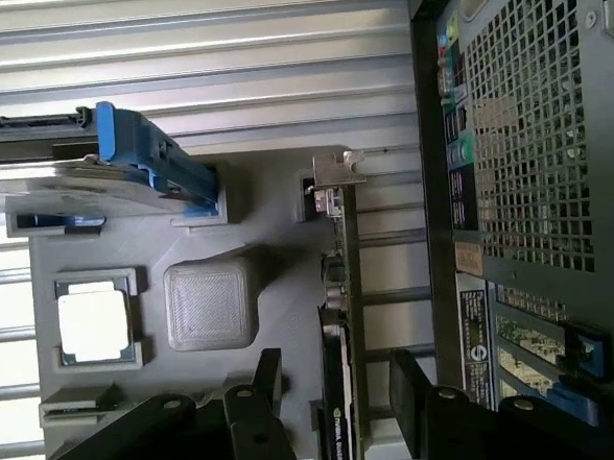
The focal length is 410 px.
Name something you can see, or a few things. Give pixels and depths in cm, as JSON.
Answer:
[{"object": "square silver processor", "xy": [93, 327], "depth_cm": 25.7}, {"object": "raised grey block", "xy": [210, 304], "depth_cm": 13.3}, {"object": "open computer case", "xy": [525, 136], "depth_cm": 17.1}, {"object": "slatted metal worktop", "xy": [234, 73], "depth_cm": 27.8}, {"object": "gpu", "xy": [345, 282], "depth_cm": 20.1}, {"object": "grey moulded plastic holder", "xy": [276, 293], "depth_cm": 27.1}]

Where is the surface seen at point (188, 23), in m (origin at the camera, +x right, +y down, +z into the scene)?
(-0.080, -0.140, 0.278)

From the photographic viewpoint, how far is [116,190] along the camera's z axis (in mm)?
159

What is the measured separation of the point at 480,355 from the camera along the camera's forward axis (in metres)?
0.261

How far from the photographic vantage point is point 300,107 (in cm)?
27.8

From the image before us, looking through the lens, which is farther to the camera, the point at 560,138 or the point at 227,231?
the point at 227,231

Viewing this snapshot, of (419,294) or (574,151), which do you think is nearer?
(574,151)

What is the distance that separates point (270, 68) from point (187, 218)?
0.119 metres

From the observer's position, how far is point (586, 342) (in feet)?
0.445

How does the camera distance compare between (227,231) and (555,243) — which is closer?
(555,243)

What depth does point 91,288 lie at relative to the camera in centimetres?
26.0

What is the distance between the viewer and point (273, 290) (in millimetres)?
271

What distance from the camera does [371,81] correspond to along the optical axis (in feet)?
0.909

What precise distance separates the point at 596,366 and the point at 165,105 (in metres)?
0.273

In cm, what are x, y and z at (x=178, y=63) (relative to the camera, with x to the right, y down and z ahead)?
(-8.8, -11.4, 27.9)

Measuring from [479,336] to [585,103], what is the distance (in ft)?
0.556

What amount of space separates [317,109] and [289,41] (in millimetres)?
50

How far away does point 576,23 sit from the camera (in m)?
0.134
